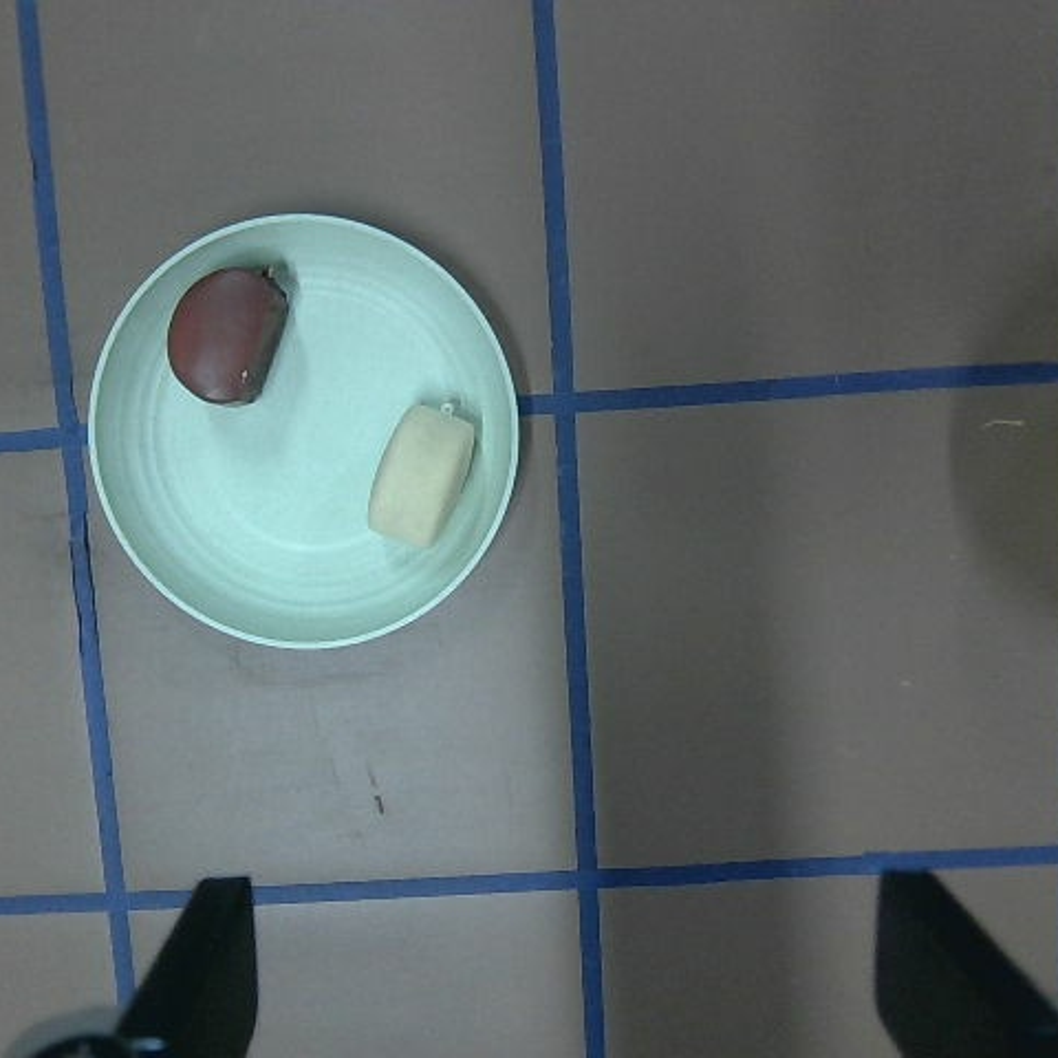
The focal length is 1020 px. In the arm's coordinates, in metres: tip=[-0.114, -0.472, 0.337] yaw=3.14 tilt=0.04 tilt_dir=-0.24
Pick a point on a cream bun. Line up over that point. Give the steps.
Cream bun: pixel (424, 472)
Going straight down, the gripper lands at: (529, 581)
Offset right in the picture: about -0.047 m
Offset up in the picture: about 0.055 m
Picture right, in the arm's axes = (cos(yaw), sin(yaw)) = (cos(3.14), sin(3.14)) = (-1.000, 0.002)
Picture up, in the arm's axes = (-sin(yaw), cos(yaw)) = (-0.002, -1.000)
Move = offset right * picture right + offset up * picture up = -0.047 * (-1.000, 0.002) + 0.055 * (-0.002, -1.000) = (0.047, -0.055) m
New position = tip + move = (-0.114, -0.472) + (0.047, -0.055) = (-0.067, -0.527) m
Distance to move = sqrt(0.047^2 + (-0.055)^2) = 0.072 m
Already lined up (within 0.02 m)? 0.072 >= 0.02, so no
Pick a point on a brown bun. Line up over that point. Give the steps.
Brown bun: pixel (228, 336)
Going straight down, the gripper lands at: (529, 581)
Offset right in the picture: about -0.133 m
Offset up in the picture: about 0.117 m
Picture right, in the arm's axes = (cos(yaw), sin(yaw)) = (cos(3.14), sin(3.14)) = (-1.000, 0.002)
Picture up, in the arm's axes = (-sin(yaw), cos(yaw)) = (-0.002, -1.000)
Move = offset right * picture right + offset up * picture up = -0.133 * (-1.000, 0.002) + 0.117 * (-0.002, -1.000) = (0.133, -0.117) m
New position = tip + move = (-0.114, -0.472) + (0.133, -0.117) = (0.019, -0.589) m
Distance to move = sqrt(0.133^2 + (-0.117)^2) = 0.177 m
Already lined up (within 0.02 m)? 0.177 >= 0.02, so no
